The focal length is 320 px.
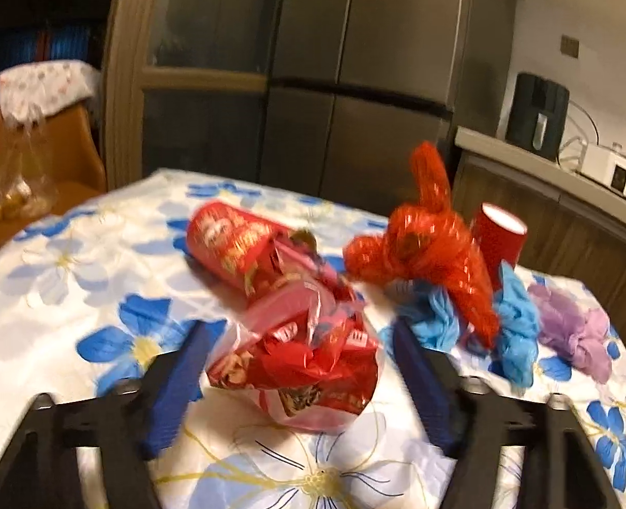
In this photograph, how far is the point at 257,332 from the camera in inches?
4.44

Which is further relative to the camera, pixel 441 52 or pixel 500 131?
pixel 500 131

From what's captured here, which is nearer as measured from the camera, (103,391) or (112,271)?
(103,391)

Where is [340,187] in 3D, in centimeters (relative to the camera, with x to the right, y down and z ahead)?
(8.6, -21.1, 97.9)

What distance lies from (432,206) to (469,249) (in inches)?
1.75

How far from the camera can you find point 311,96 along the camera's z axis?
95.5 cm

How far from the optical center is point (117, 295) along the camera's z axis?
0.625 feet

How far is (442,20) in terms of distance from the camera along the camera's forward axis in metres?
0.59

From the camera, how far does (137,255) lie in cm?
23.8

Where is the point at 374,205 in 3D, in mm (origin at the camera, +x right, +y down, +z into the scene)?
(182, -144, 914)

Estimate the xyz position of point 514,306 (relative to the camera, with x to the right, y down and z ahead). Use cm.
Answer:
(16.1, 4.2, 21.2)

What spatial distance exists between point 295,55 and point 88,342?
1.11m

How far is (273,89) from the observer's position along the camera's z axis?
1.07 meters

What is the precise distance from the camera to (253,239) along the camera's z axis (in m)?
0.20

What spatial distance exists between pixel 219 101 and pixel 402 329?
46.36 inches

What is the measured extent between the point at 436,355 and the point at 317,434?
0.286 ft

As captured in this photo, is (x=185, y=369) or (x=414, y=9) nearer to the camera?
(x=185, y=369)

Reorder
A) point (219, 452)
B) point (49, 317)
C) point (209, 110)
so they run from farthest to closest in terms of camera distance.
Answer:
point (209, 110) > point (49, 317) > point (219, 452)

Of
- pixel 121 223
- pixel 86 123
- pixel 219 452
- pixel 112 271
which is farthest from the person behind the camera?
pixel 86 123

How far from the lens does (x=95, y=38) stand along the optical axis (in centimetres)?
177.8

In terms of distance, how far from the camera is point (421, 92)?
0.70 m

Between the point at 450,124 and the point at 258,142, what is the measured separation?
783 mm

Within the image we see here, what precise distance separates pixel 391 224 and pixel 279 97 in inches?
39.90
